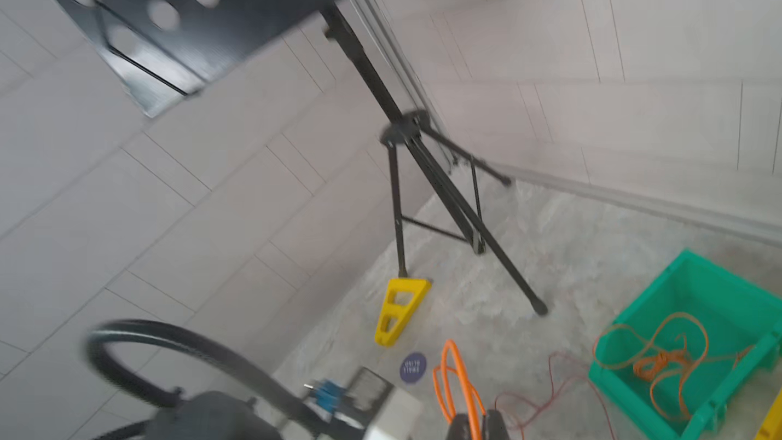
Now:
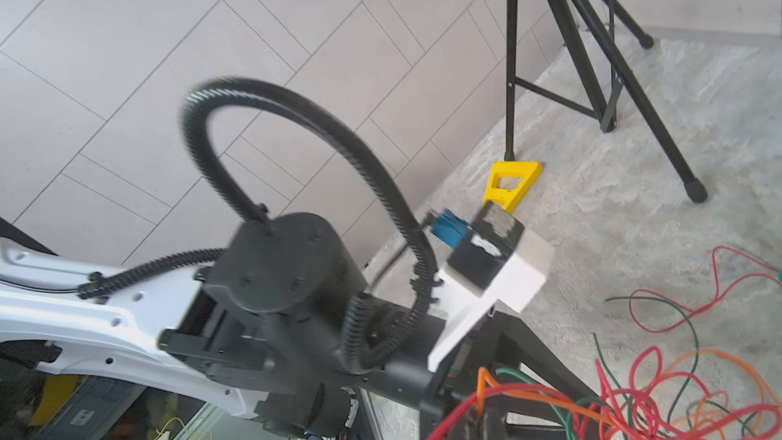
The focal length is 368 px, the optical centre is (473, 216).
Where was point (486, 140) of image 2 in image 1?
[383, 256]
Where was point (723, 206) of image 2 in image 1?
[558, 318]
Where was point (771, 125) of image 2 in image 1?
[585, 254]
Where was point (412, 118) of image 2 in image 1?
[313, 239]
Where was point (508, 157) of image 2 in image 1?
[401, 274]
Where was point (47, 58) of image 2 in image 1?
out of view
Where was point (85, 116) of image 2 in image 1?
out of view
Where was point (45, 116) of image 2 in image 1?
out of view
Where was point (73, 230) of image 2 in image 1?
out of view
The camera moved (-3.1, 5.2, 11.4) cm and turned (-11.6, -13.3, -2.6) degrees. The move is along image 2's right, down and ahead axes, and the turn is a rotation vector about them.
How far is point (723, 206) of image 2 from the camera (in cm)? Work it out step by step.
Same point in image 1: (558, 318)
Lens distortion: small
Corrected for the turn = (558, 318) rotated by (11.6, 13.3, 2.6) degrees = (646, 252)
Disparity in x = 646 - 723 = -77 px
Pixels from centre = 646 - 473 = 173 px
Depth = (focal length * move right - pixels from centre * move ahead) / disparity = (368 * (-3.1) - 173 * 11.4) / (-77) = (-1140.8 - 1972.2) / (-77) = -3113 / (-77) = 40.4 cm
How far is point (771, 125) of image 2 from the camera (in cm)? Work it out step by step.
Same point in image 1: (585, 254)
Lens distortion: small
Corrected for the turn = (585, 254) rotated by (11.6, 13.3, 2.6) degrees = (687, 187)
Disparity in x = 687 - 771 = -84 px
Pixels from centre = 687 - 473 = 214 px
Depth = (focal length * move right - pixels from centre * move ahead) / disparity = (368 * (-3.1) - 214 * 11.4) / (-84) = (-1140.8 - 2439.6) / (-84) = -3580.4 / (-84) = 42.6 cm
